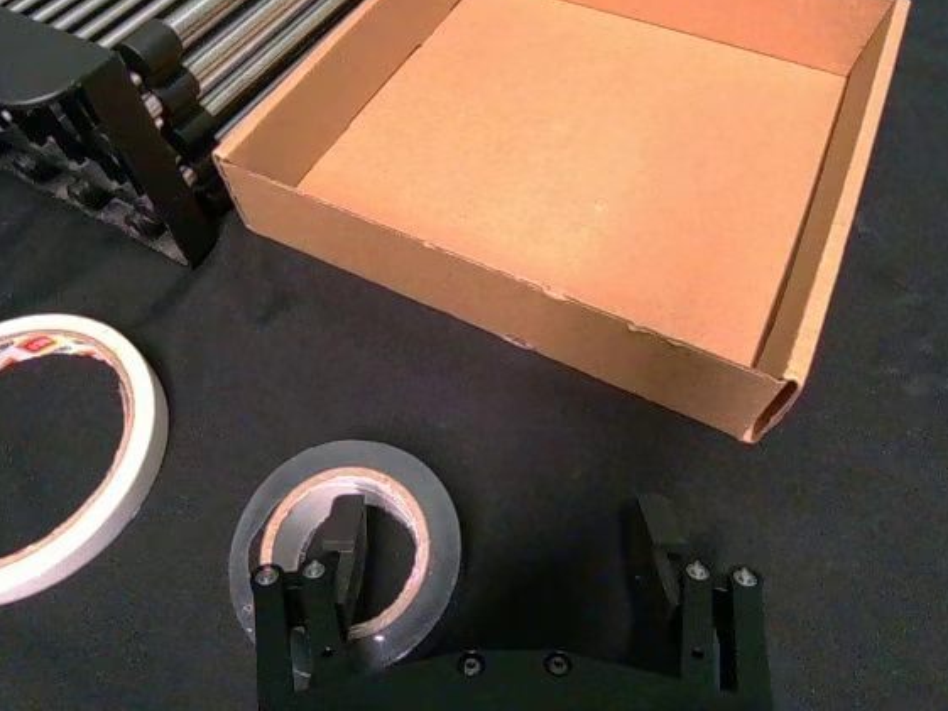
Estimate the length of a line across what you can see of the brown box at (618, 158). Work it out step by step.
True span: about 20.0 cm
Edges: (300, 65), (850, 227)
Span in pixels = sqrt((850 - 300)^2 + (227 - 65)^2) = 573 px
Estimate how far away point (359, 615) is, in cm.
18.1
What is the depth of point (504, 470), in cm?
20.2
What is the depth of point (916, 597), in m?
0.18
